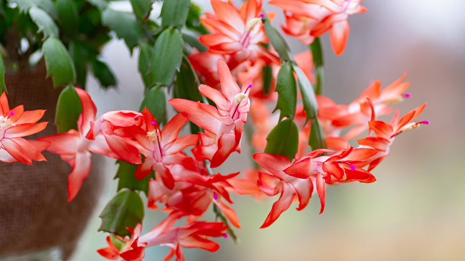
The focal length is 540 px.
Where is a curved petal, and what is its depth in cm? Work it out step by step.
Position in the image: (78, 173)
Edge pixels: (68, 201), (87, 151)
Size in pixels = √((87 − 68)² + (201 − 151)²) = 53 px
True size ≈ 3.6 cm
Depth = focal length × true size ÷ size in pixels = 540 × 3.6 ÷ 53 = 36.7 cm
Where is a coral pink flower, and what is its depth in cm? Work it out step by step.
Position in the image: (92, 142)
Edge pixels: (66, 161), (134, 112)
Size in pixels = √((134 − 66)² + (161 − 112)²) = 84 px
True size ≈ 5.5 cm
Depth = focal length × true size ÷ size in pixels = 540 × 5.5 ÷ 84 = 35.4 cm
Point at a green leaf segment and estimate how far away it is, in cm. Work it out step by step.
Position in the image: (122, 213)
Edge pixels: (107, 231), (138, 193)
Size in pixels = √((138 − 107)² + (231 − 193)²) = 49 px
True size ≈ 3.2 cm
Depth = focal length × true size ÷ size in pixels = 540 × 3.2 ÷ 49 = 35.3 cm
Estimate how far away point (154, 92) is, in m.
0.363
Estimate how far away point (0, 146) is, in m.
0.322
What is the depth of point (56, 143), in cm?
34.9
